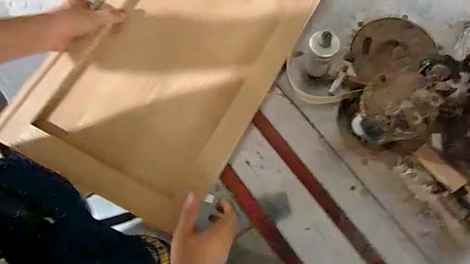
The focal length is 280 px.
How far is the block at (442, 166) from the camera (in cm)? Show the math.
Endpoints: (418, 148), (460, 188)
Actual size ≈ 11.2 cm
Apparent size = √((460 − 418)² + (188 − 148)²) = 58 px
Distance = focal length × actual size ÷ apparent size = 280 × 11.2 ÷ 58 = 54.1 cm
